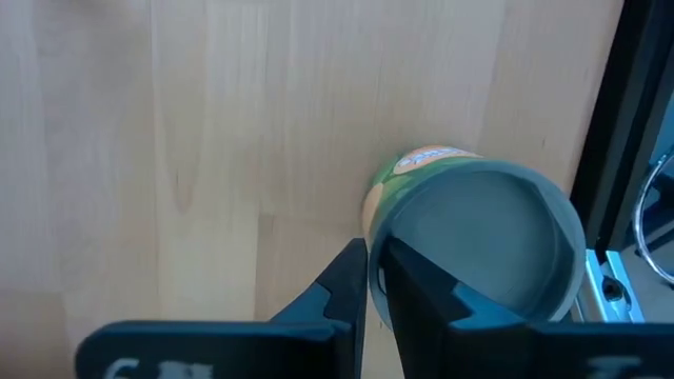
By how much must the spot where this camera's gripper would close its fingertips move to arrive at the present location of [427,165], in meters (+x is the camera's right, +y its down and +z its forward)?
(0.020, -0.029, 0.008)

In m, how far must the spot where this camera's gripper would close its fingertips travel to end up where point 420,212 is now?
0.023

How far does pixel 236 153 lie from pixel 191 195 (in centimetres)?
3.1

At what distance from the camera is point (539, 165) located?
151 mm

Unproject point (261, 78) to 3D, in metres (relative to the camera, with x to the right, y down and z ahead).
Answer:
(-0.033, -0.049, 0.145)

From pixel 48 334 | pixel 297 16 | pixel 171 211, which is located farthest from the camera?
pixel 48 334

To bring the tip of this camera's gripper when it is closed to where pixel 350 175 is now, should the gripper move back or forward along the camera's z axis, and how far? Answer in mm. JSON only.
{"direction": "forward", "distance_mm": 45}

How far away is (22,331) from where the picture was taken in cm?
18.3

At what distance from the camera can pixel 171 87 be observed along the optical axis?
0.484 ft

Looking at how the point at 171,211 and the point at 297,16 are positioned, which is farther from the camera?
the point at 171,211

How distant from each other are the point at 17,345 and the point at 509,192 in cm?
25.9

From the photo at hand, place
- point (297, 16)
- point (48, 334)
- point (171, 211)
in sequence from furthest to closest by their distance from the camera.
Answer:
point (48, 334) → point (171, 211) → point (297, 16)

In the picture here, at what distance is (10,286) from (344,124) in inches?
7.61

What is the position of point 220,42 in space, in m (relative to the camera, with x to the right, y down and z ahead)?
(-0.050, -0.063, 0.142)

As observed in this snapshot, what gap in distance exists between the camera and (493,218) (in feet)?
0.387

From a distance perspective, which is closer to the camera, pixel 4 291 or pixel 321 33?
pixel 321 33

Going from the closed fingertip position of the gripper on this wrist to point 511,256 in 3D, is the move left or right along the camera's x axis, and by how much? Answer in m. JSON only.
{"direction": "right", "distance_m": 0.051}

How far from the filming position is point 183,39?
14.2 centimetres

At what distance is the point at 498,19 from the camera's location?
136 mm

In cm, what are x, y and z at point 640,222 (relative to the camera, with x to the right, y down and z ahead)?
(13.5, 1.3, 15.1)

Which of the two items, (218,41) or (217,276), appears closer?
(218,41)

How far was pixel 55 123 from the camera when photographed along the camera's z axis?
0.504 ft

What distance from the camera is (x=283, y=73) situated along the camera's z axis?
144 mm

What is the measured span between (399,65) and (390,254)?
86 millimetres

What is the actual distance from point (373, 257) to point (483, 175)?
4.8 centimetres

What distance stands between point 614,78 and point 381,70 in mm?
95

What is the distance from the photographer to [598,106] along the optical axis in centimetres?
14.3
